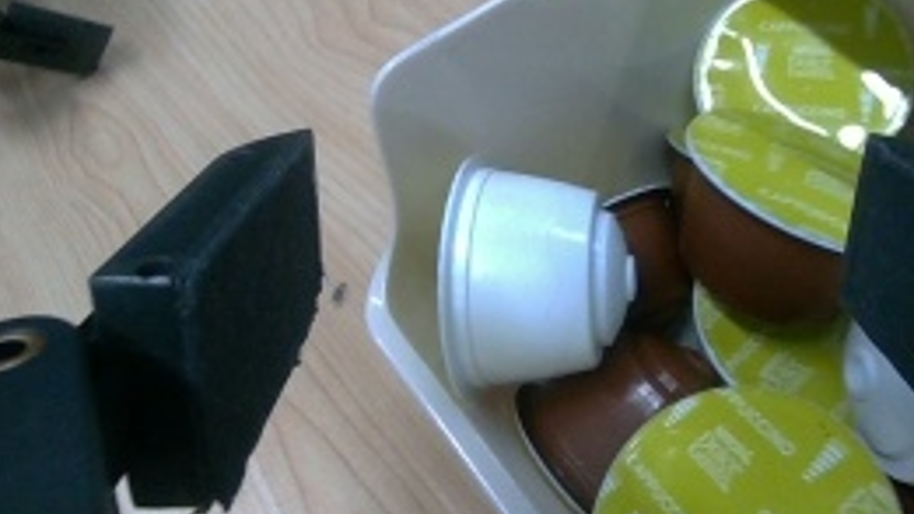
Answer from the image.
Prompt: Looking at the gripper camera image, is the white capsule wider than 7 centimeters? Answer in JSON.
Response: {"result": false}

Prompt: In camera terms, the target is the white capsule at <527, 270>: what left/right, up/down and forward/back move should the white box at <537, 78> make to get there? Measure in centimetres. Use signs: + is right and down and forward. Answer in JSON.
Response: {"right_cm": -0.3, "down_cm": 4.0, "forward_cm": -1.8}

